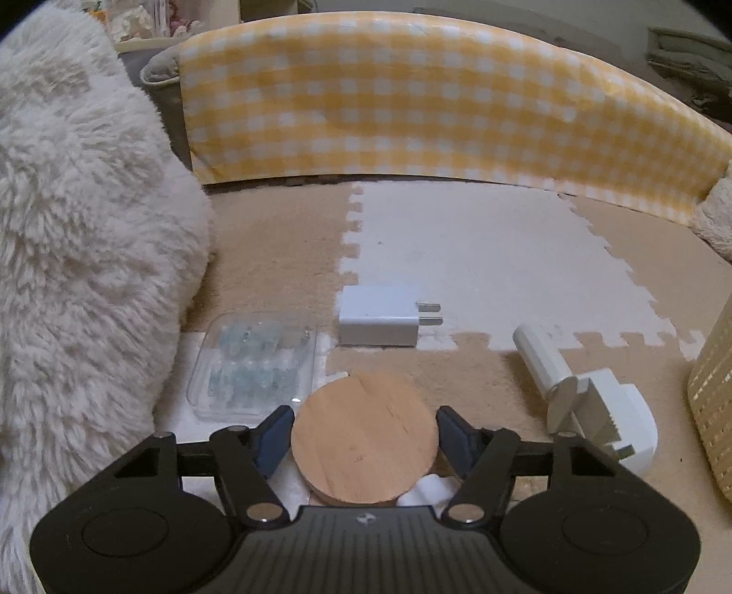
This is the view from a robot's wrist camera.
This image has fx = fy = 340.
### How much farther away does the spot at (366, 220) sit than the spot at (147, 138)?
18.3cm

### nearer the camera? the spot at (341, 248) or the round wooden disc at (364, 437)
the round wooden disc at (364, 437)

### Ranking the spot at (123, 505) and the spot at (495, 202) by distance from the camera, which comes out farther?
the spot at (495, 202)

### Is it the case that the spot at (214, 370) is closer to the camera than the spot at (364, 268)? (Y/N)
Y

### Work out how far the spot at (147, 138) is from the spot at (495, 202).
36.4cm

